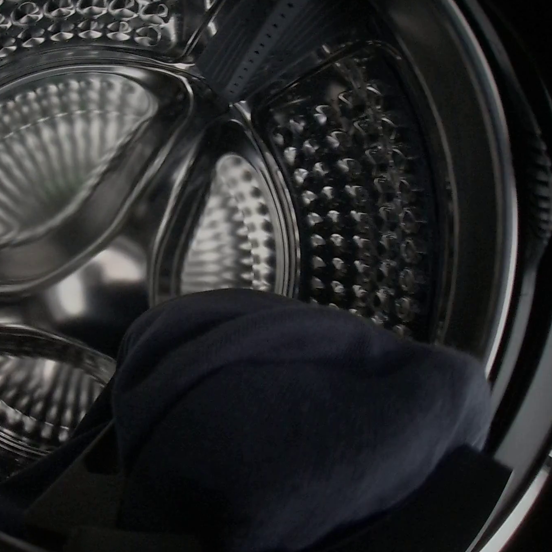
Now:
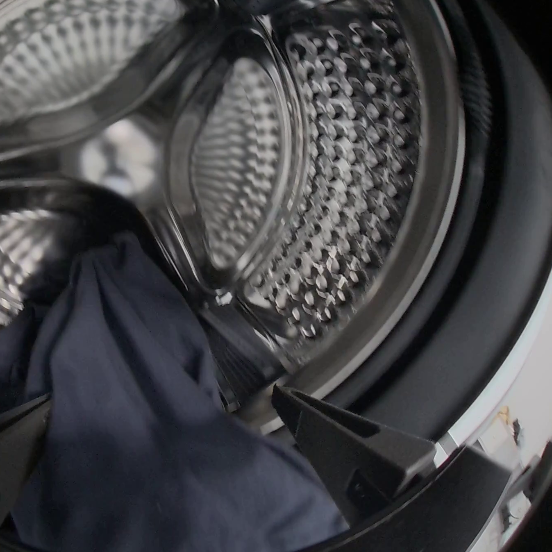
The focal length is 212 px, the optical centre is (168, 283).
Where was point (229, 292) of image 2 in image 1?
hidden
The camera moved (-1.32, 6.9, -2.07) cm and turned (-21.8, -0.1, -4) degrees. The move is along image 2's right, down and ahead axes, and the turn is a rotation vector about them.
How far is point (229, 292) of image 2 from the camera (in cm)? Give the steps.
In image 1: hidden, so can't triangulate
Depth ~ 34.1 cm
